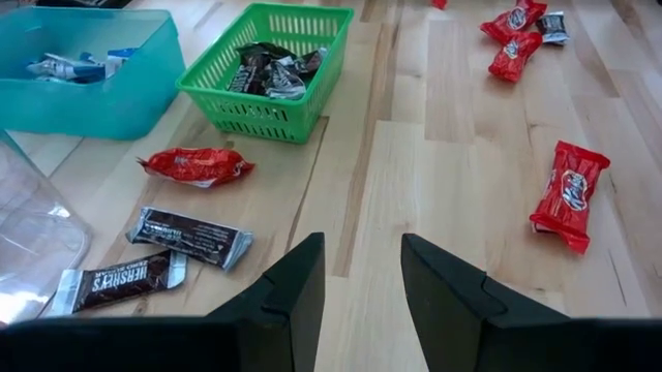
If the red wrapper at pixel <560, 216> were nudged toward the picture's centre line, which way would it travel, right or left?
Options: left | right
left

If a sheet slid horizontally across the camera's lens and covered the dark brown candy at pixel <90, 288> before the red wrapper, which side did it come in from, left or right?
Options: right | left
left

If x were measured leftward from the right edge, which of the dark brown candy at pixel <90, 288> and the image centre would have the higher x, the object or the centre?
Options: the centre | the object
the object

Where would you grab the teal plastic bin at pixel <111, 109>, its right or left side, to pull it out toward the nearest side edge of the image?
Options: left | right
left

